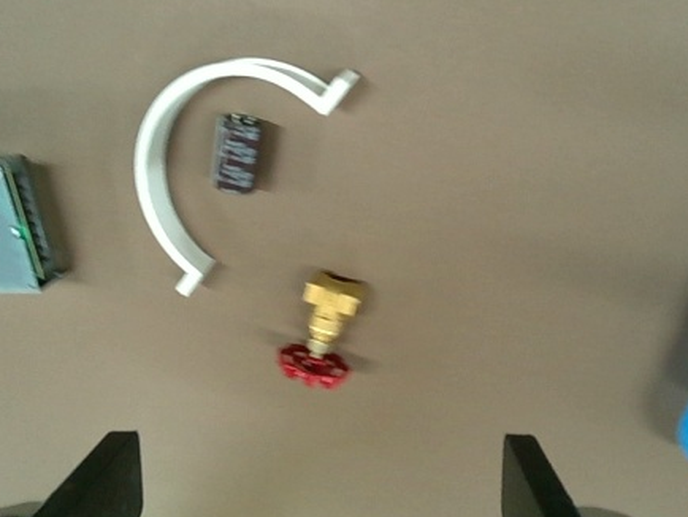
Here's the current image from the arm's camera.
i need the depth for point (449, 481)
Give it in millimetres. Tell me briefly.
Measured from the camera, point (449, 481) is 482 mm away.
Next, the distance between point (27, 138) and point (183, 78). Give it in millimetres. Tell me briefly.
Measured in 3D, the distance from point (27, 138) to point (183, 78) is 155 mm.
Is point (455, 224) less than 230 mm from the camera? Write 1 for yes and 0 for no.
0
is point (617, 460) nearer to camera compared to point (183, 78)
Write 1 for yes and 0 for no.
0
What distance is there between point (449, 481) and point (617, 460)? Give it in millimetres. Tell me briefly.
Between point (449, 481) and point (617, 460), the distance is 125 mm.
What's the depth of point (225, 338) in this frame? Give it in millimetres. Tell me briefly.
The range from the camera to point (225, 338) is 481 mm.
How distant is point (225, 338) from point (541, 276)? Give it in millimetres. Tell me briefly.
distance from point (541, 276) to point (225, 338) is roughly 240 mm
